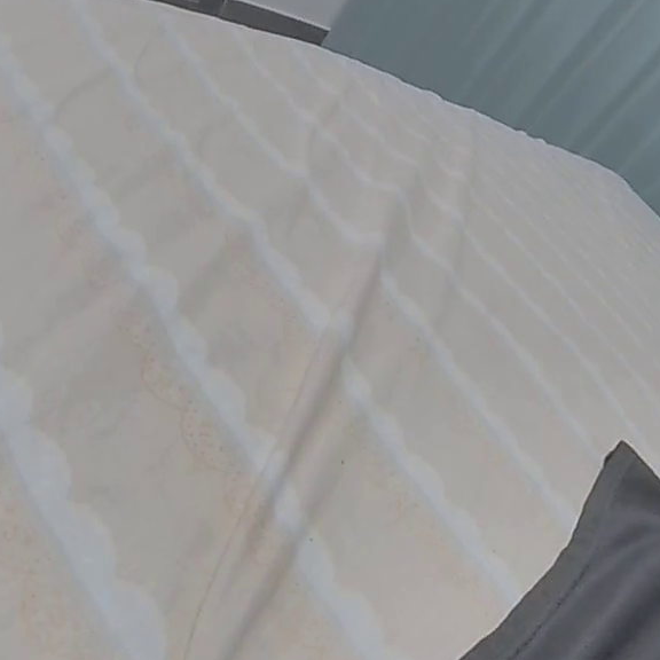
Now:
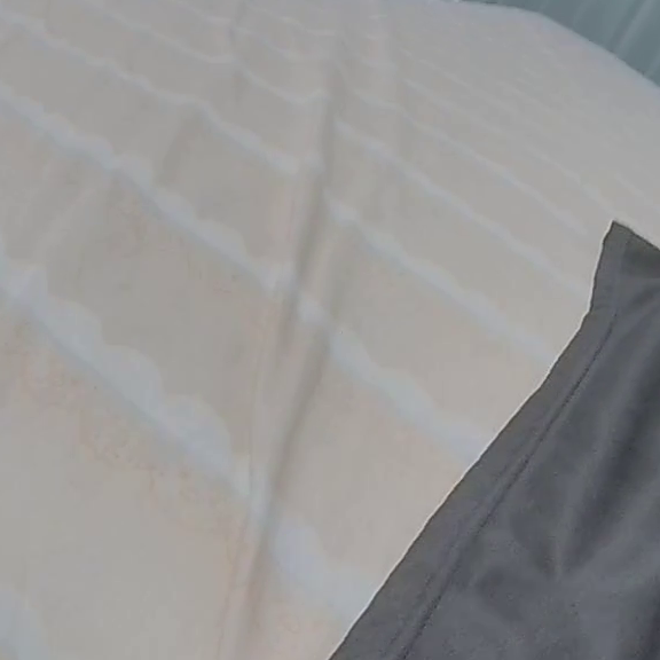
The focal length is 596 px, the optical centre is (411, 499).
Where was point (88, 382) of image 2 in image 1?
[42, 541]
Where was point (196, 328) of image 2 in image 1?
[167, 502]
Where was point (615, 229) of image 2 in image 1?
[620, 449]
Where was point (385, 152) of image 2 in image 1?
[420, 320]
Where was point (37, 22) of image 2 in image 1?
[126, 66]
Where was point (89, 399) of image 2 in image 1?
[38, 562]
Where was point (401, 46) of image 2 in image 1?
[474, 189]
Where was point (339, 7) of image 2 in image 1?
[428, 128]
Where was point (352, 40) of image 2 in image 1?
[428, 172]
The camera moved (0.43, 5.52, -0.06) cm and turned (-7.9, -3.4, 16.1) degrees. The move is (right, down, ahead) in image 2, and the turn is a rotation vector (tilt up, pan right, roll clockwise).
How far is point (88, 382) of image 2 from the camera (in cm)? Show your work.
Same point in image 1: (42, 541)
Lens distortion: too large to triangulate
Depth by eye ≈ 17.0 cm
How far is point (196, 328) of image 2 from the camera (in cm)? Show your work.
Same point in image 1: (167, 502)
Lens distortion: too large to triangulate
Depth by eye ≈ 19.6 cm
